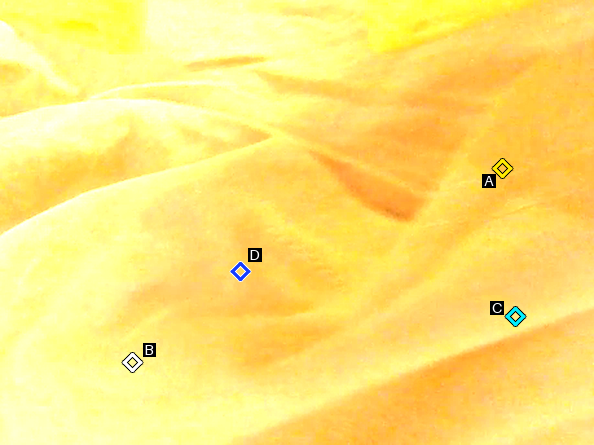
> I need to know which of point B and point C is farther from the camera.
point B
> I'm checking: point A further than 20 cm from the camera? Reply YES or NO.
NO
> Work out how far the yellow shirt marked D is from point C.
roughly 6.0 cm
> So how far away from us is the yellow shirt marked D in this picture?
roughly 12.2 cm
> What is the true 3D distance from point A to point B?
roughly 9.7 cm
